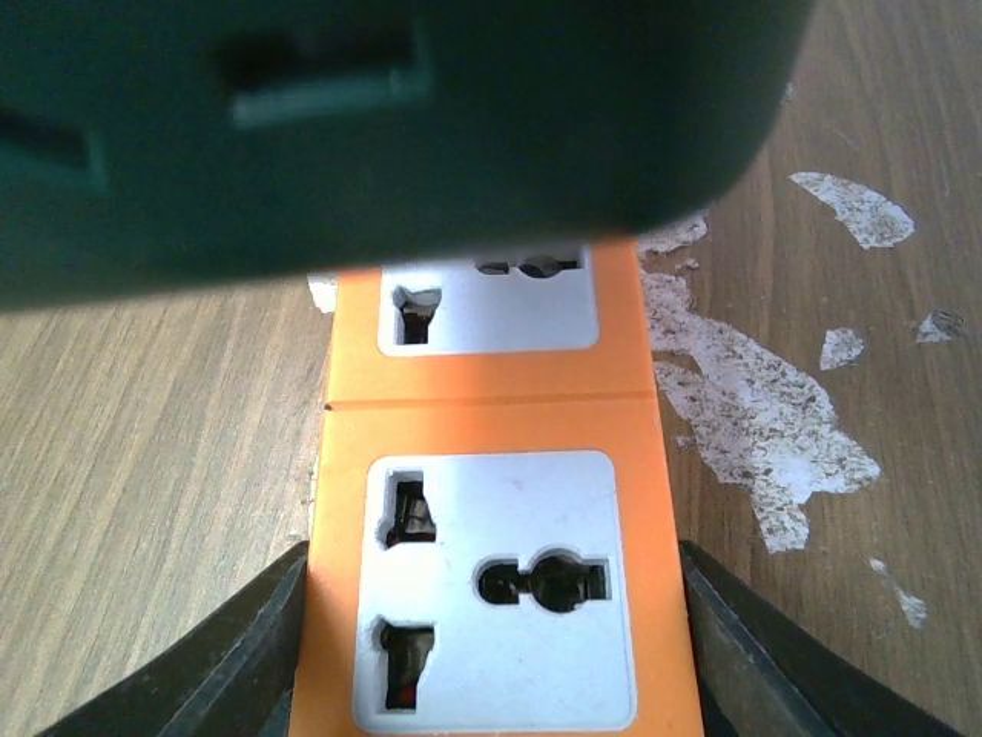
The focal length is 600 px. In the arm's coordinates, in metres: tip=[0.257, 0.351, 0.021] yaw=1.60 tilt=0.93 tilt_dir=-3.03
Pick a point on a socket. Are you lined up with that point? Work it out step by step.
Socket: at (496, 622)
Going straight down, the gripper lands at: (496, 577)
Error right in the picture ≈ 0.003 m
Error up in the picture ≈ -0.008 m
Picture right, in the arm's axes = (cos(yaw), sin(yaw)) = (cos(1.60), sin(1.60)) = (-0.029, 1.000)
Picture up, in the arm's axes = (-sin(yaw), cos(yaw)) = (-1.000, -0.029)
Move = error right · picture right + error up · picture up = 0.003 · (-0.029, 1.000) + (-0.008) · (-1.000, -0.029) = (0.008, 0.003) m
Goal = tip + move = (0.257, 0.351) + (0.008, 0.003) = (0.265, 0.354) m
Length of the move = √(0.008² + 0.003²) = 0.009 m
Lined up (within 0.02 m)? 0.009 < 0.02, so yes
